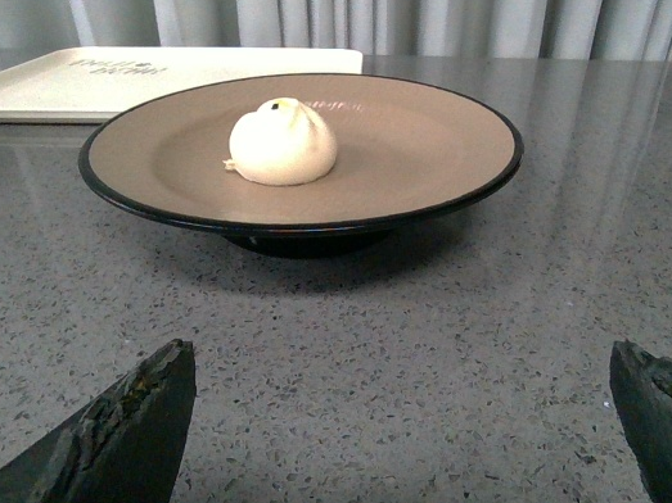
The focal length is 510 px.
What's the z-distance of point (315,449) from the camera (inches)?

6.2in

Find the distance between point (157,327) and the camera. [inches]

8.3in

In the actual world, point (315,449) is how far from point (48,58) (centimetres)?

63.2cm

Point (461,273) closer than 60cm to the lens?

Yes

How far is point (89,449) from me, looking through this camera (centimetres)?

7.0cm

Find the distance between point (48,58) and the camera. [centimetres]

60.8cm

